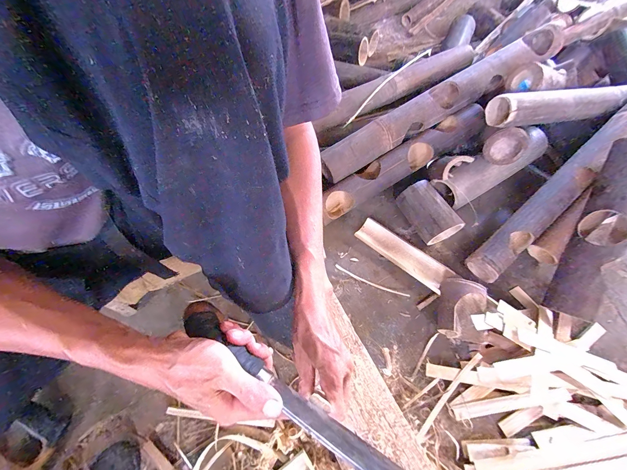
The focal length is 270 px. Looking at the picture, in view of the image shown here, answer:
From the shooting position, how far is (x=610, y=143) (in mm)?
518

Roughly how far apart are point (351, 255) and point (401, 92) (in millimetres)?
442

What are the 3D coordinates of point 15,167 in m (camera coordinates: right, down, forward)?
(-0.189, -0.042, 0.171)

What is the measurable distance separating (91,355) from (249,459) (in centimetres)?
33.4

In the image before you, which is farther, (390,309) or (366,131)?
(366,131)

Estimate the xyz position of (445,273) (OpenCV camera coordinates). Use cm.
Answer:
(27.0, 7.9, 55.0)

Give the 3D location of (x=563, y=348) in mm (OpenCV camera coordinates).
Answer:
(437, 198, 472)

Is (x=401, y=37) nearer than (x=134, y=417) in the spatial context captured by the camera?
No

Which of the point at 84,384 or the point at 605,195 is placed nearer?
the point at 84,384

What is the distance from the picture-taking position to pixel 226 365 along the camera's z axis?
232 mm

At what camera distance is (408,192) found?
0.60 metres

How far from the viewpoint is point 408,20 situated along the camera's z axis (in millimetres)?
1090

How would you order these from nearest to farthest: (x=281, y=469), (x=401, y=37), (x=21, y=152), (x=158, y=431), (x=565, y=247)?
(x=21, y=152) → (x=281, y=469) → (x=158, y=431) → (x=565, y=247) → (x=401, y=37)

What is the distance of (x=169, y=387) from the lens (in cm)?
22.6

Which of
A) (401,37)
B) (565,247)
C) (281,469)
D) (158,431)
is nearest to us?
(281,469)

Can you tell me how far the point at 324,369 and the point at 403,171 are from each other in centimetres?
47.4

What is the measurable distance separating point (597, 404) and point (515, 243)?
28.6 centimetres

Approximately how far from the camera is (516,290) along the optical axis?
21.93 inches

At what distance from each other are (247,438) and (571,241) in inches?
27.43

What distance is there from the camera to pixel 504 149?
56.9 centimetres

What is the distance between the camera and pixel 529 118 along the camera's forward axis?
1.947 feet

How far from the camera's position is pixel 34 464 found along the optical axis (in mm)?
420

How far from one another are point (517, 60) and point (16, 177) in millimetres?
873
